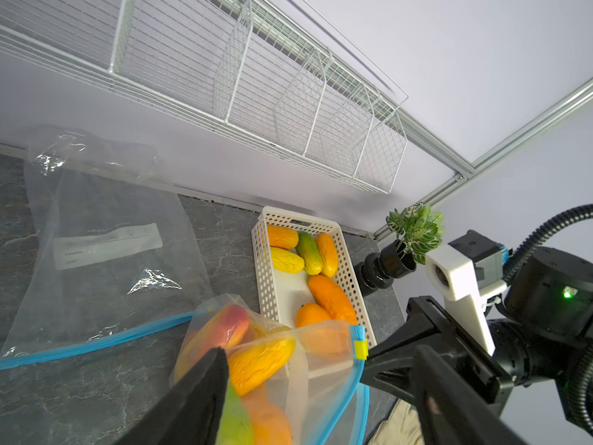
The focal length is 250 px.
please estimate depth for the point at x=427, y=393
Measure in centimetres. Roughly 8.2 cm from the viewpoint.
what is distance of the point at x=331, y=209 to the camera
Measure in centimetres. It's about 81.0 cm away.
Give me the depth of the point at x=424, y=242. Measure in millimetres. 571 mm or so.
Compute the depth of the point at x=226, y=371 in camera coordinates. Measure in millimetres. The depth is 97 mm.
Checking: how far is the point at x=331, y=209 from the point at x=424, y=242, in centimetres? I'd say 31.4 cm.
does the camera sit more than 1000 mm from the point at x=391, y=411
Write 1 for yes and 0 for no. 0
